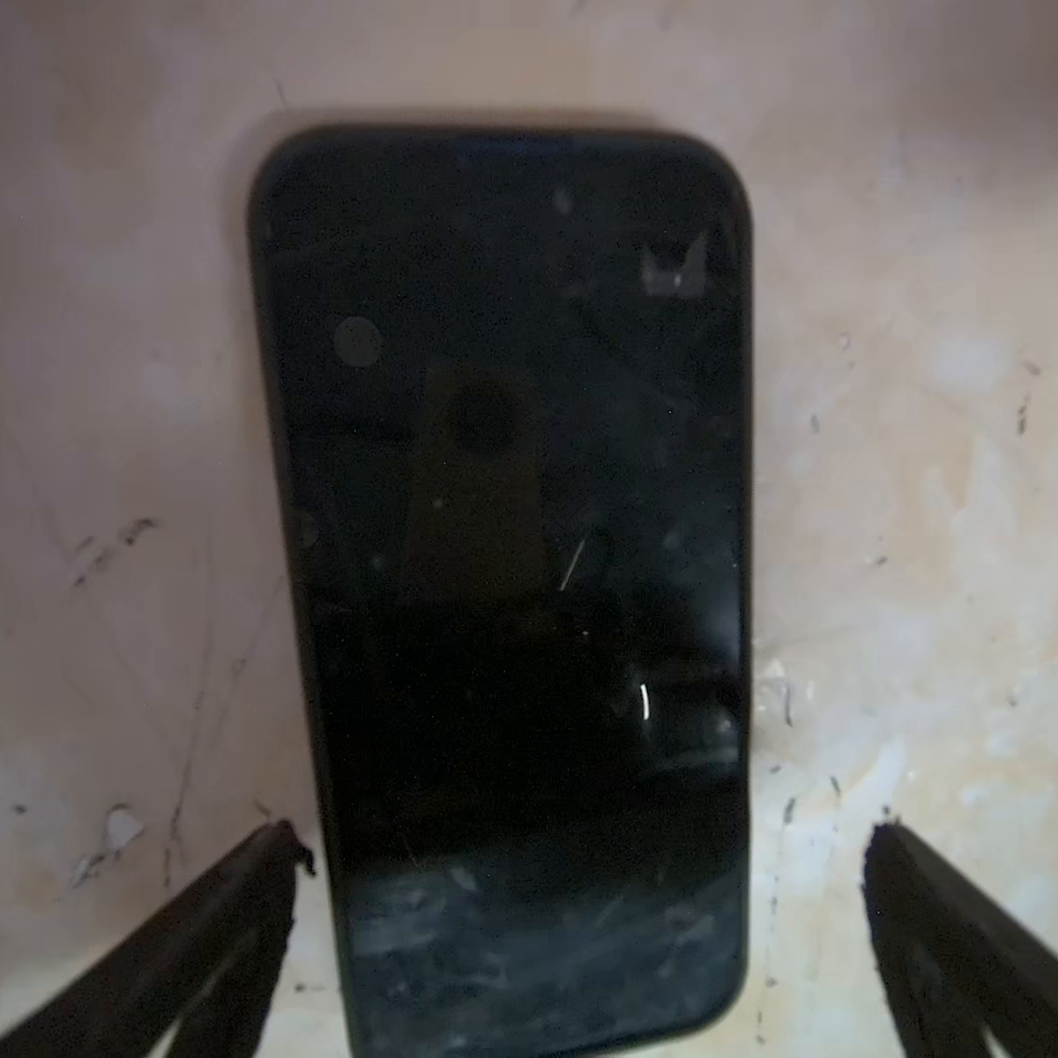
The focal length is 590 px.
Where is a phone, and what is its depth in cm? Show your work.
Location: (506, 284)
Endpoints: (294, 593), (749, 586)
Size in pixels = √((749 - 294)² + (593 - 586)²) = 455 px
True size ≈ 7.7 cm
Depth = focal length × true size / size in pixels = 590 × 7.7 / 455 = 10.0 cm
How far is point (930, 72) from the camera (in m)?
0.105
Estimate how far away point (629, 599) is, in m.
0.103
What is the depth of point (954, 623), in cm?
12.1
